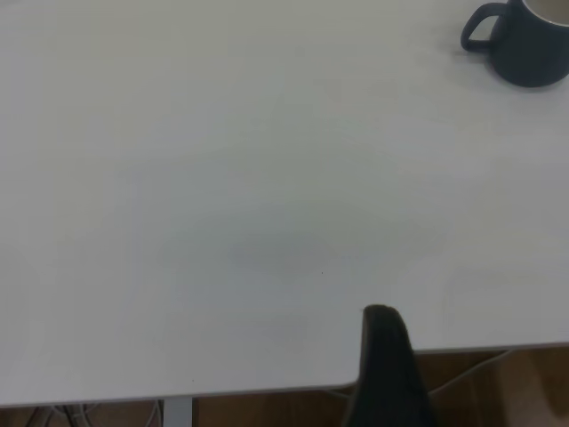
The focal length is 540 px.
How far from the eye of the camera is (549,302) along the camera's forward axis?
469 mm

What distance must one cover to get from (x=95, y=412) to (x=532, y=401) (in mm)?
1051

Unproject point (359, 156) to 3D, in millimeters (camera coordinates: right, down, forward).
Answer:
(67, -62, 531)

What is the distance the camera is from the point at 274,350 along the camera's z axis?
450 millimetres

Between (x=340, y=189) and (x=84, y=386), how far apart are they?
0.912 ft

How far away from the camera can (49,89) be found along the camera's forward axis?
0.56m

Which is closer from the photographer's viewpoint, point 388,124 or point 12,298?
point 12,298

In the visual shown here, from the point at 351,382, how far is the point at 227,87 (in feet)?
1.66

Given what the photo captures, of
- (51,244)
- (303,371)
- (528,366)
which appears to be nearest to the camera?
(303,371)

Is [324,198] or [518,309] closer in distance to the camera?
[518,309]

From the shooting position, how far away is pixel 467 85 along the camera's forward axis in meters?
0.57

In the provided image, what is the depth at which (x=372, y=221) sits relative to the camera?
0.50 metres

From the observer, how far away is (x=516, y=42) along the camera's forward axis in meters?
0.52

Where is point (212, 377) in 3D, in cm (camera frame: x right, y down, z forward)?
(-6.3, 12.7, 44.1)

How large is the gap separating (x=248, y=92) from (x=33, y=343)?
308mm

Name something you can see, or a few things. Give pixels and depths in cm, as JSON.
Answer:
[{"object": "grey cup", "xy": [524, 40], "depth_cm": 51.1}]

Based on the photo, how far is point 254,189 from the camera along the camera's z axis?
0.51m

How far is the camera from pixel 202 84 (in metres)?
0.57
